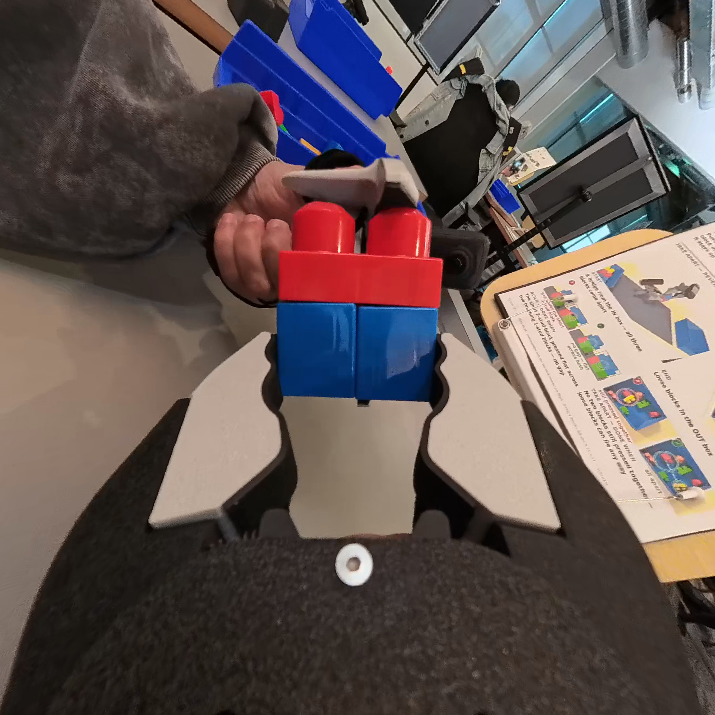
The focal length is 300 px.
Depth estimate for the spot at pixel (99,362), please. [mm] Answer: Around 191 mm.
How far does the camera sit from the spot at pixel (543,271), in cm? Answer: 38.5 cm, roughly.
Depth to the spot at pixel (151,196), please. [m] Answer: Approximately 0.183 m.
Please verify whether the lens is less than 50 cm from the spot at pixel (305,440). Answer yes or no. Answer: Yes
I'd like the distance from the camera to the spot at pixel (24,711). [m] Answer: The camera is 0.038 m from the spot at pixel (24,711).
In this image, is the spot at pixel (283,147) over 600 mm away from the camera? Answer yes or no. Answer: No
